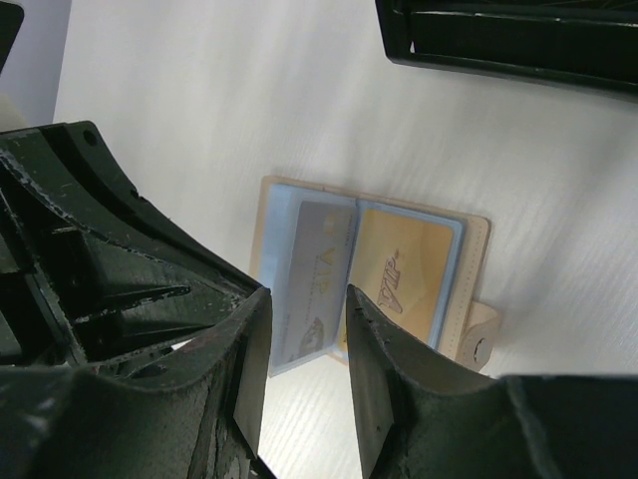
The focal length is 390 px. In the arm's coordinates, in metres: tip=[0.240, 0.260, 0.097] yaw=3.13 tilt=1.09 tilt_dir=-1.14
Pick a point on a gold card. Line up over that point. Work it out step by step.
Gold card: at (400, 259)
Going straight down, the gripper lands at: (405, 287)
Offset right in the image ≈ -0.003 m
Offset up in the image ≈ 0.014 m
Image right, in the arm's axes = (cos(yaw), sin(yaw)) = (cos(3.13), sin(3.13)) = (-1.000, 0.012)
Image up, in the arm's axes = (-sin(yaw), cos(yaw)) = (-0.012, -1.000)
Move = offset right · image right + offset up · image up = -0.003 · (-1.000, 0.012) + 0.014 · (-0.012, -1.000) = (0.003, -0.014) m
Goal = tip + move = (0.240, 0.260) + (0.003, -0.014) = (0.243, 0.246) m
Length of the move = √(0.003² + (-0.014)²) = 0.014 m
Lined up already (within 0.02 m)? 0.014 < 0.02, so yes
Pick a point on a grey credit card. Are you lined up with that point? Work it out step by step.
Grey credit card: at (324, 235)
Going straight down, the gripper lands at: (405, 287)
Offset right in the image ≈ -0.029 m
Offset up in the image ≈ 0.027 m
Image right, in the arm's axes = (cos(yaw), sin(yaw)) = (cos(3.13), sin(3.13)) = (-1.000, 0.012)
Image up, in the arm's axes = (-sin(yaw), cos(yaw)) = (-0.012, -1.000)
Move = offset right · image right + offset up · image up = -0.029 · (-1.000, 0.012) + 0.027 · (-0.012, -1.000) = (0.029, -0.027) m
Goal = tip + move = (0.240, 0.260) + (0.029, -0.027) = (0.269, 0.233) m
Length of the move = √(0.029² + (-0.027)²) = 0.040 m
Lined up (within 0.02 m)? 0.040 ≥ 0.02, so no
